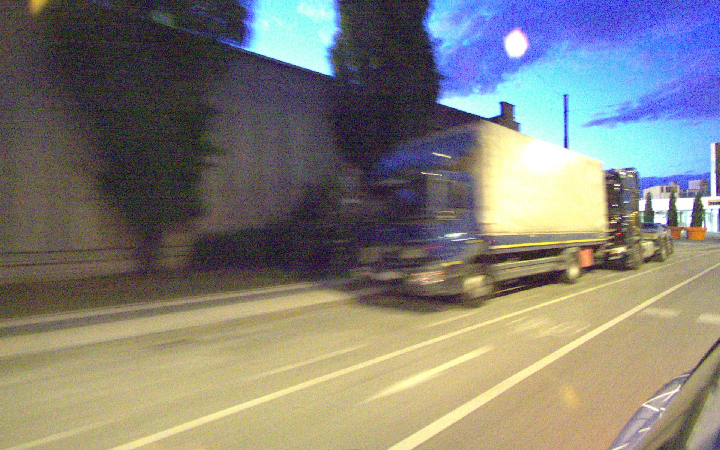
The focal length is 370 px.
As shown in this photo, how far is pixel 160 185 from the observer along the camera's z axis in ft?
34.3

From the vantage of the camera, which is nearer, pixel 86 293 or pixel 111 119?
pixel 86 293

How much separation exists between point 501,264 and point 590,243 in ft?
17.4

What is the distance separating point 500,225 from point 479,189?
844 millimetres

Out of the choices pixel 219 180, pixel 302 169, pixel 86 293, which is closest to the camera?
pixel 86 293

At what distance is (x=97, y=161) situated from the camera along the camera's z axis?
11264 millimetres

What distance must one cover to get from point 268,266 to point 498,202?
8527 mm

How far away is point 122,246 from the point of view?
1165 centimetres

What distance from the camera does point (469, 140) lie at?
7356mm

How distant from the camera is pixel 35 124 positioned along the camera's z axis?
34.1 ft

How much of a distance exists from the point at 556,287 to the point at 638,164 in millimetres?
7614

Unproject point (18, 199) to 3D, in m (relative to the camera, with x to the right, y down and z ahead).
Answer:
(-9.16, -0.55, 10.13)

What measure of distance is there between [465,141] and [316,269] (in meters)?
7.08

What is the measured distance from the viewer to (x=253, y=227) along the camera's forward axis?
549 inches

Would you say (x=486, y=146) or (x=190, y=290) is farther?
(x=190, y=290)

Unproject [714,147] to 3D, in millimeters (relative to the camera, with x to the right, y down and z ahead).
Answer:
(64097, -12539, 66493)

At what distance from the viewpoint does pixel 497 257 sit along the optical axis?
9116mm

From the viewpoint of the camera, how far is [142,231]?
1088 cm

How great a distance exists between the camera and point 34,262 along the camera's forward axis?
10.4m

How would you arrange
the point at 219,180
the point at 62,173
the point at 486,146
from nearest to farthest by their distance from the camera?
the point at 486,146 < the point at 62,173 < the point at 219,180

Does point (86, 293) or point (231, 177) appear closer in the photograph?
point (86, 293)

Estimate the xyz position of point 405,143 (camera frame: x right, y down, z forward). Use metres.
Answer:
(1.25, -1.84, 9.23)

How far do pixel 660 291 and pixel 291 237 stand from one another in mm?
10237
